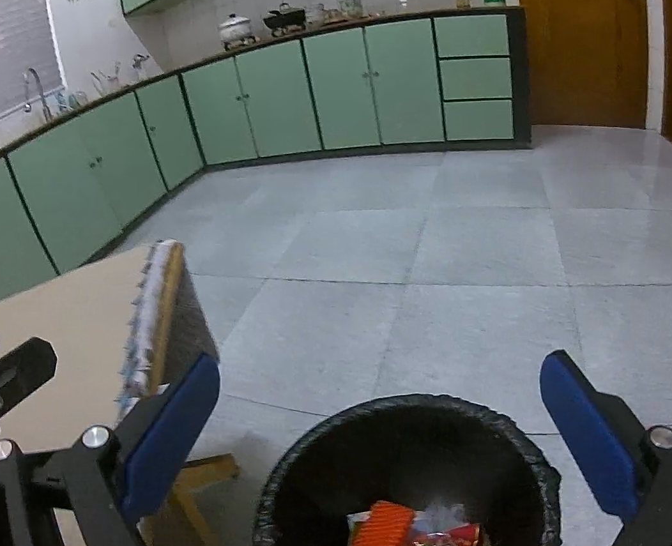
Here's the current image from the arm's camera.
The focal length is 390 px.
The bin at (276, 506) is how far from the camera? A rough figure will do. Maybe 0.41 m.
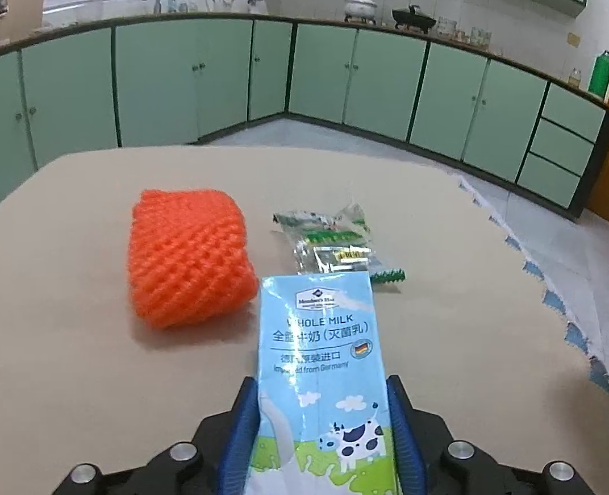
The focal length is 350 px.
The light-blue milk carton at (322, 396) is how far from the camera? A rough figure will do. Maybe 0.11 m.
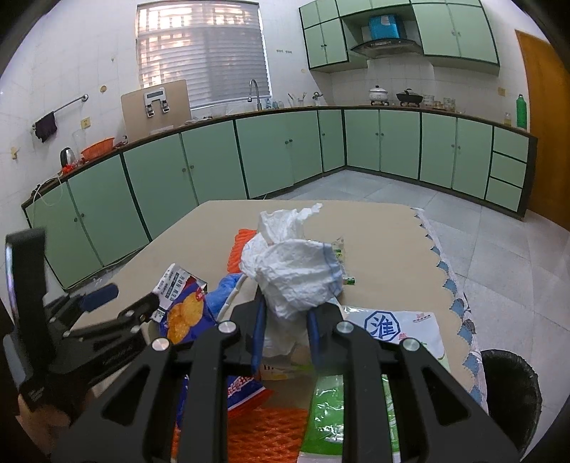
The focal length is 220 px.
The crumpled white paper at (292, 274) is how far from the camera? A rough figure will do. Maybe 0.10 m.
